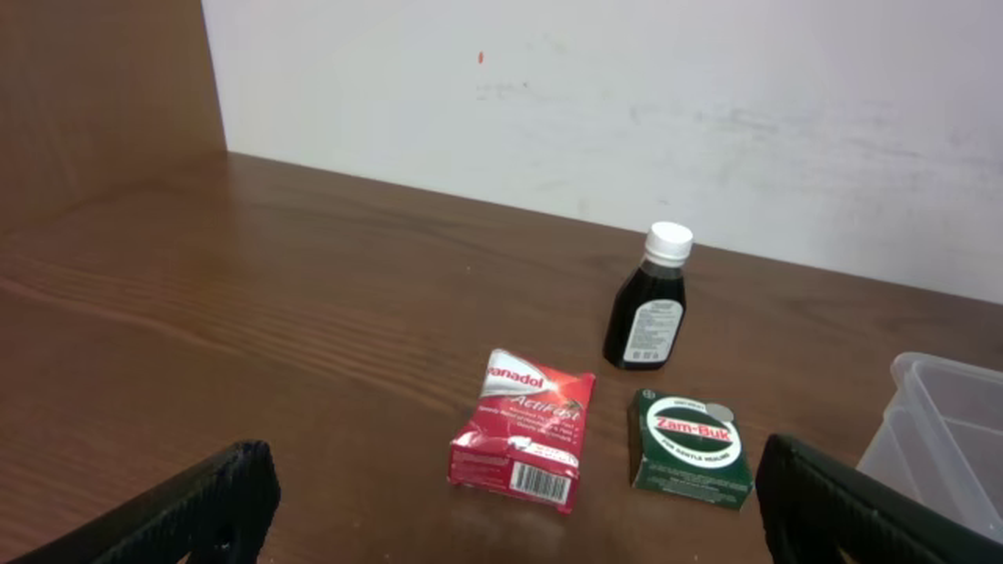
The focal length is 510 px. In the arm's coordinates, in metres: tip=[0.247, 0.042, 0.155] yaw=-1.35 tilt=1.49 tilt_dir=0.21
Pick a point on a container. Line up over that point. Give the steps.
Container: at (934, 451)
Going straight down, the gripper lands: below the picture
Offset right in the picture ≈ 0.189 m
Offset up in the picture ≈ 0.080 m
Picture right, in the arm's axes = (cos(yaw), sin(yaw)) = (cos(-1.35), sin(-1.35)) = (0.219, -0.976)
Picture up, in the arm's axes = (-sin(yaw), cos(yaw)) = (0.976, 0.219)
Move = offset right · picture right + offset up · picture up = 0.189 · (0.219, -0.976) + 0.080 · (0.976, 0.219) = (0.119, -0.167) m
Target = tip + move = (0.247, 0.042) + (0.119, -0.167) = (0.366, -0.125) m
Distance to move = √(0.119² + (-0.167)²) = 0.205 m
Lined up to begin with (within 0.02 m)? 0.205 ≥ 0.02, so no
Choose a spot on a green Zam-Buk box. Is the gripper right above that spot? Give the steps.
Green Zam-Buk box: at (687, 455)
Going straight down, the gripper lands: below the picture
Offset right in the picture ≈ 0.122 m
Offset up in the picture ≈ 0.133 m
Picture right, in the arm's axes = (cos(yaw), sin(yaw)) = (cos(-1.35), sin(-1.35)) = (0.219, -0.976)
Picture up, in the arm's axes = (-sin(yaw), cos(yaw)) = (0.976, 0.219)
Move = offset right · picture right + offset up · picture up = 0.122 · (0.219, -0.976) + 0.133 · (0.976, 0.219) = (0.157, -0.090) m
Target = tip + move = (0.247, 0.042) + (0.157, -0.090) = (0.404, -0.048) m
Distance to move = √(0.157² + (-0.090)²) = 0.181 m
Lined up (within 0.02 m)? 0.181 ≥ 0.02, so no
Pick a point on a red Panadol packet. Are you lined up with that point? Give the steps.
Red Panadol packet: at (517, 444)
Going straight down, the gripper lands: below the picture
Offset right in the picture ≈ 0.024 m
Offset up in the picture ≈ 0.122 m
Picture right, in the arm's axes = (cos(yaw), sin(yaw)) = (cos(-1.35), sin(-1.35)) = (0.219, -0.976)
Picture up, in the arm's axes = (-sin(yaw), cos(yaw)) = (0.976, 0.219)
Move = offset right · picture right + offset up · picture up = 0.024 · (0.219, -0.976) + 0.122 · (0.976, 0.219) = (0.124, 0.003) m
Target = tip + move = (0.247, 0.042) + (0.124, 0.003) = (0.371, 0.045) m
Distance to move = √(0.124² + 0.003²) = 0.124 m
Lined up (within 0.02 m)? 0.124 ≥ 0.02, so no
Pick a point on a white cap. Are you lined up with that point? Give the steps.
White cap: at (669, 237)
Going straight down, the gripper lands: below the picture
Offset right in the picture ≈ 0.116 m
Offset up in the picture ≈ 0.239 m
Picture right, in the arm's axes = (cos(yaw), sin(yaw)) = (cos(-1.35), sin(-1.35)) = (0.219, -0.976)
Picture up, in the arm's axes = (-sin(yaw), cos(yaw)) = (0.976, 0.219)
Move = offset right · picture right + offset up · picture up = 0.116 · (0.219, -0.976) + 0.239 · (0.976, 0.219) = (0.259, -0.061) m
Target = tip + move = (0.247, 0.042) + (0.259, -0.061) = (0.506, -0.019) m
Distance to move = √(0.259² + (-0.061)²) = 0.266 m
Lined up (within 0.02 m)? 0.266 ≥ 0.02, so no
